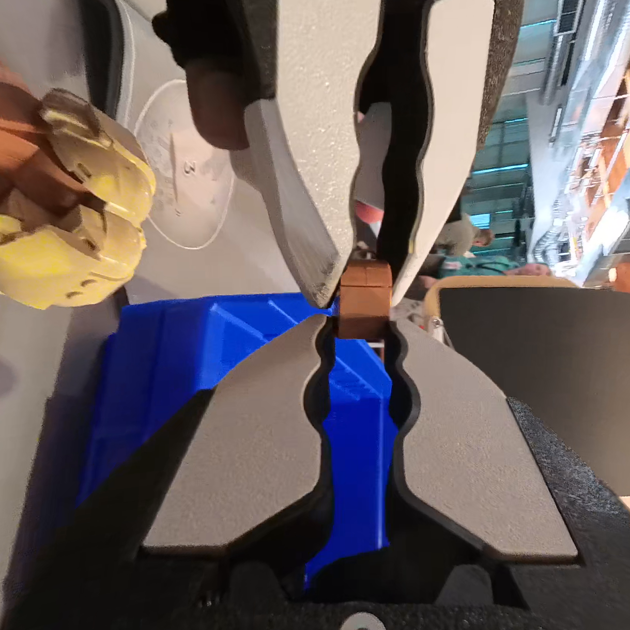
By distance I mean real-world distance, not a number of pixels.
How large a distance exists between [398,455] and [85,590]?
52mm

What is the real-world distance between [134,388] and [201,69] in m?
0.144

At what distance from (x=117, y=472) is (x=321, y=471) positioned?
3.6cm

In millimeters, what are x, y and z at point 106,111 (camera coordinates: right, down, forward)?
(-111, -109, 255)

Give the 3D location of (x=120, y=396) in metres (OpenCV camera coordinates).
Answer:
(-0.090, 0.040, 0.207)

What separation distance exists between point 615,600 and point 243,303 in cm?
18.0

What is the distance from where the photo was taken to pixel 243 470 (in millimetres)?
75

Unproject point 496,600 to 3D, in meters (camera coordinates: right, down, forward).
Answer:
(0.028, 0.044, 0.057)

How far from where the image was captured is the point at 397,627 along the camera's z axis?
47 mm

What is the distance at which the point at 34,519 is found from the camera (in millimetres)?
200

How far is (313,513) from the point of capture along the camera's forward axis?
69mm

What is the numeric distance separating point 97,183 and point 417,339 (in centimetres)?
12.1

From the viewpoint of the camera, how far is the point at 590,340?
1.802 ft

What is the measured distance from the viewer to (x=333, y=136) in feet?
0.352

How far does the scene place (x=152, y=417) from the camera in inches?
7.73

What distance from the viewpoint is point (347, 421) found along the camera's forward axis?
44.9 cm

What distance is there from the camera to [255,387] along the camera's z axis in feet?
0.316
